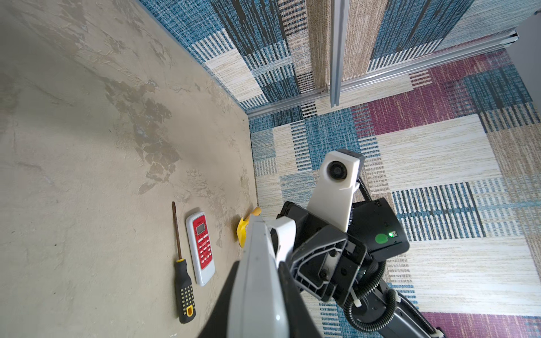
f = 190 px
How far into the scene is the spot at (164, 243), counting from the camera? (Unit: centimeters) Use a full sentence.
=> The spot at (164, 243) appears at a camera distance of 32.9 centimeters.
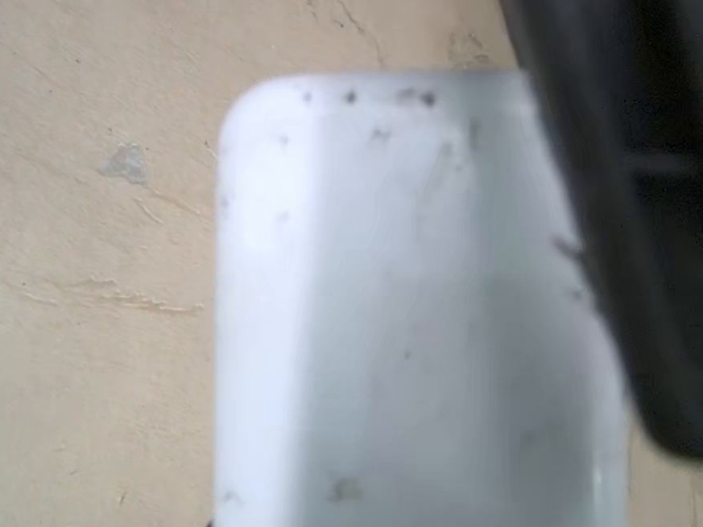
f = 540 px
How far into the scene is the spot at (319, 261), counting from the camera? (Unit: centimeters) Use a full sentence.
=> The spot at (319, 261) appears at a camera distance of 6.7 centimeters.
